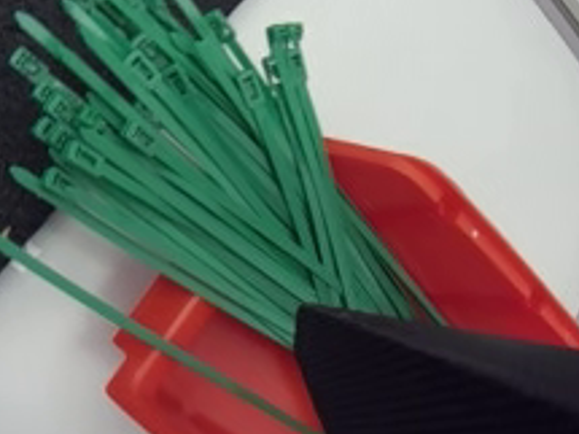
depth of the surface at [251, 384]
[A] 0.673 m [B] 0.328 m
[B] 0.328 m
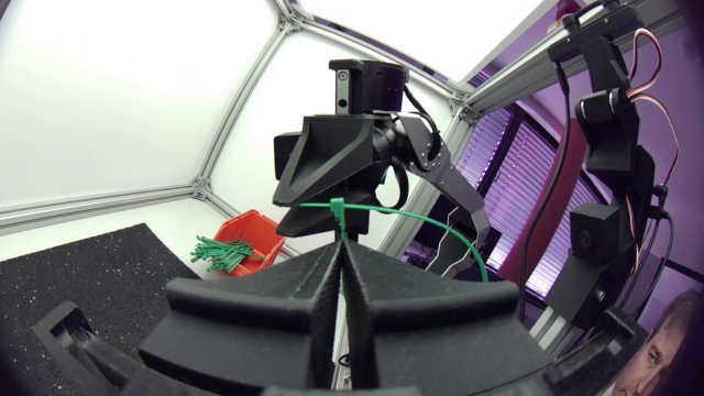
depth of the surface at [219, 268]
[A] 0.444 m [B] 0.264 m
[A] 0.444 m
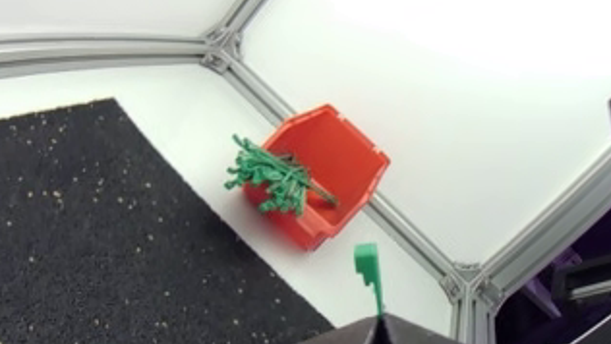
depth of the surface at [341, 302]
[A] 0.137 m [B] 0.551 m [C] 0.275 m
[B] 0.551 m
